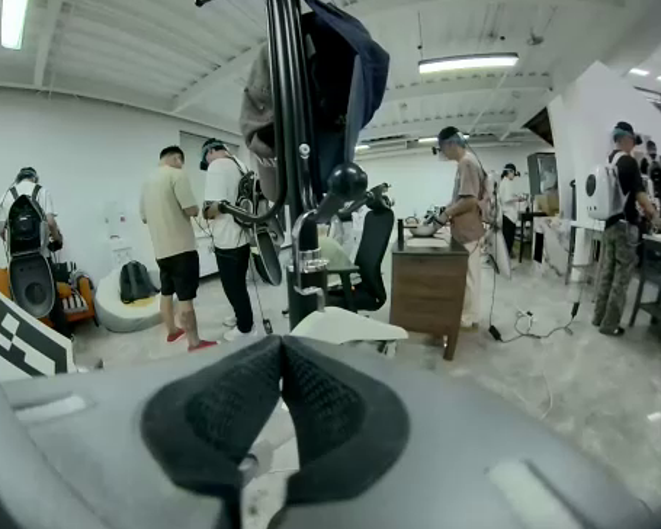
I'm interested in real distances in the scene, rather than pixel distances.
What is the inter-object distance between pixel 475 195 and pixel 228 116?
4010 millimetres

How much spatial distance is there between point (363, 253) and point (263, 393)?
1695mm

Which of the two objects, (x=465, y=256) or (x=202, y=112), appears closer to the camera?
(x=465, y=256)

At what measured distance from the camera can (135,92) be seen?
65.35 inches

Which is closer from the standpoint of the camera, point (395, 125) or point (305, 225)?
point (305, 225)

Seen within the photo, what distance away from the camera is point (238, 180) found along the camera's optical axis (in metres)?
1.39

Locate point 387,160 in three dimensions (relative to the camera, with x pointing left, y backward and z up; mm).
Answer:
(-1377, -4738, 2325)

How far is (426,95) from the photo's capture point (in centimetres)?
294.0

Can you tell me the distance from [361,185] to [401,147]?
538.6 cm

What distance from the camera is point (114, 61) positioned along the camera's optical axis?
40.72 inches

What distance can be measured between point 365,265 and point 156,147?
3302 millimetres

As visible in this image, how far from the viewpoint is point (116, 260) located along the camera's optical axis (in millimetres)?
1929

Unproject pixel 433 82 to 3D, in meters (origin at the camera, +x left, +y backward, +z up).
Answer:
(-1.861, -2.817, 2.849)

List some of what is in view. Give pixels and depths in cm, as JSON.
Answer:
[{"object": "wooden cabinet", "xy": [426, 285], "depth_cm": 146.1}]

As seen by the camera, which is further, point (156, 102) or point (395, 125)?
point (395, 125)

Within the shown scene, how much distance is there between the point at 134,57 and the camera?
113.0 centimetres

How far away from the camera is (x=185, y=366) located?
0.211 ft

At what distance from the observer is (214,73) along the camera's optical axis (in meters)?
1.85
